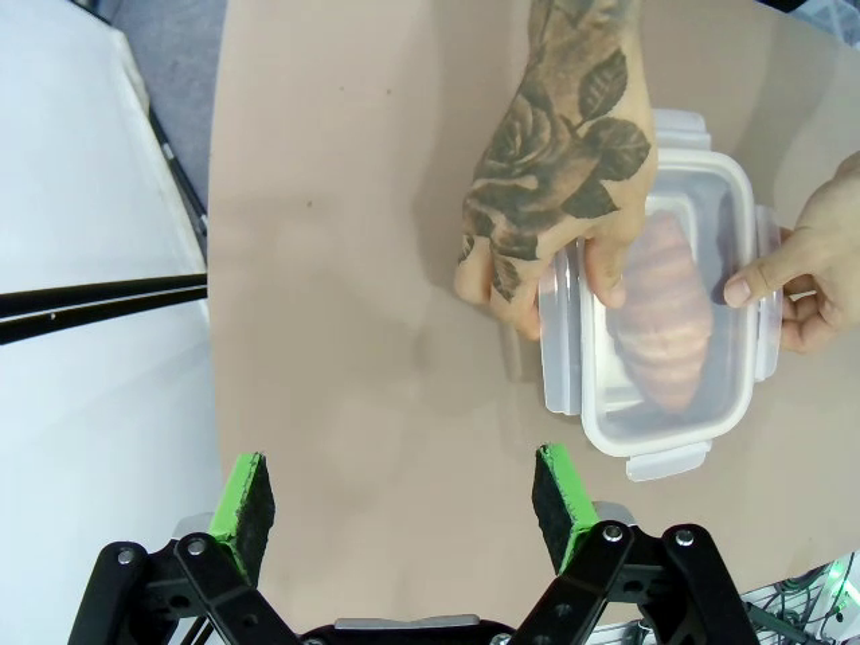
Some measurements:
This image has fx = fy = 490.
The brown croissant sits 12 inches from the camera.
